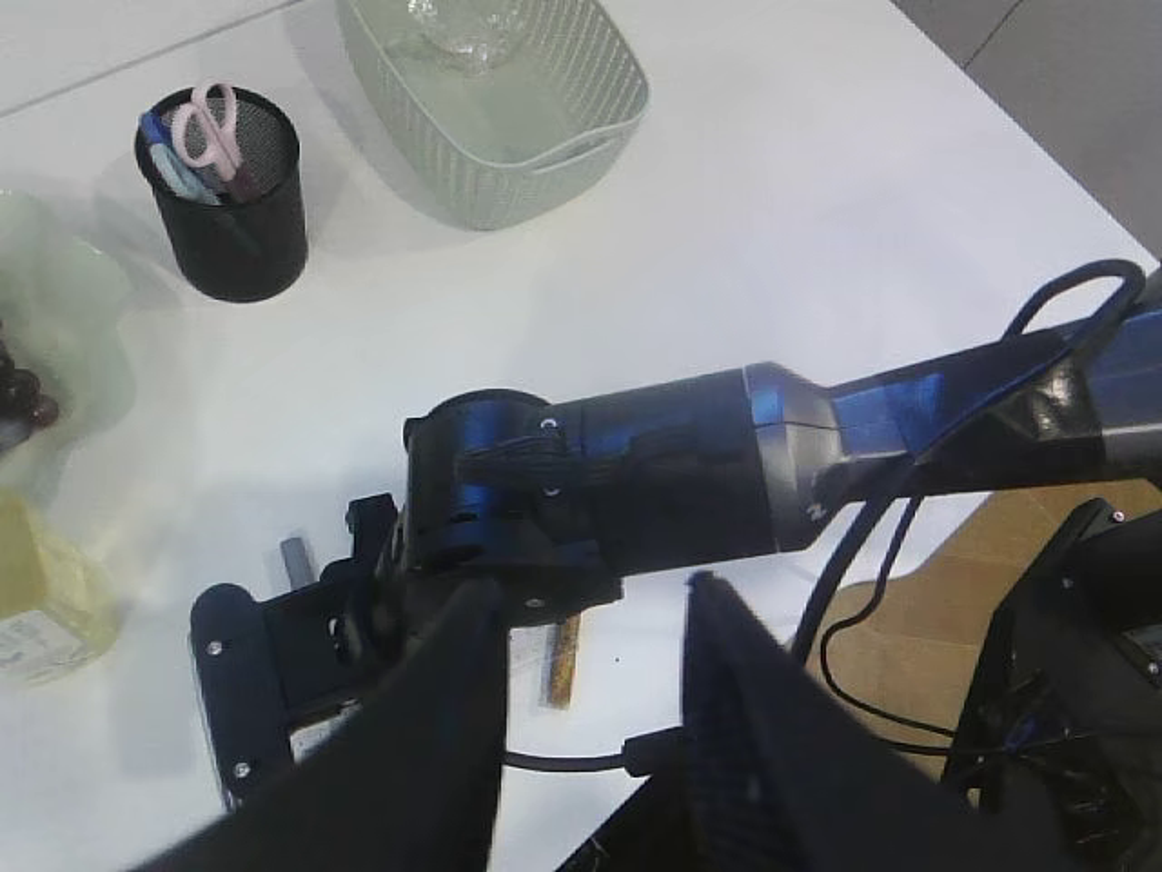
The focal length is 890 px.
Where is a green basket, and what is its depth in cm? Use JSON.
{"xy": [492, 93], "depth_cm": 67.6}
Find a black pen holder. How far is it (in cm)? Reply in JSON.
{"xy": [224, 208], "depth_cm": 47.7}
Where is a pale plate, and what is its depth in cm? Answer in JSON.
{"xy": [64, 327], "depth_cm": 53.1}
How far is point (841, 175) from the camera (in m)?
0.725
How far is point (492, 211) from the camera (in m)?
0.604
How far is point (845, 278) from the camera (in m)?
0.683
